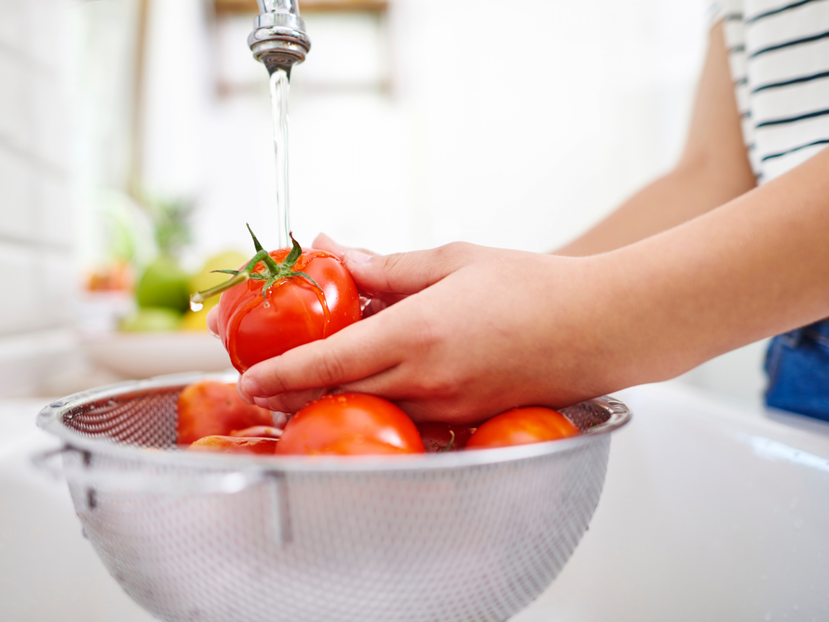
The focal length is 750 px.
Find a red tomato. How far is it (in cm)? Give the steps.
Position in the image: (350, 428)
Opposite edges: (284, 429), (415, 428)
Size in pixels = √((415 − 284)² + (429 − 428)²) = 131 px
Physical size ≈ 6.3 cm
Depth = focal length × physical size ÷ size in pixels = 750 × 6.3 ÷ 131 = 36.1 cm
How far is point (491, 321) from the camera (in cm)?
37.1
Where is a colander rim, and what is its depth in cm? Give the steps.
Position in the image: (298, 463)
Opposite edges: (37, 421), (622, 425)
Size in pixels = √((622 − 37)² + (425 − 421)²) = 585 px
Physical size ≈ 24.3 cm
Depth = focal length × physical size ÷ size in pixels = 750 × 24.3 ÷ 585 = 31.2 cm
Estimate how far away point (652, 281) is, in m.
0.387
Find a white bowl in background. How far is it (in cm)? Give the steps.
Position in the image: (156, 353)
Opposite edges: (85, 351), (227, 354)
Size in pixels = √((227 − 85)² + (354 − 351)²) = 142 px
Physical size ≈ 16.8 cm
Depth = focal length × physical size ÷ size in pixels = 750 × 16.8 ÷ 142 = 88.7 cm
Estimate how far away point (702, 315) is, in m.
0.394
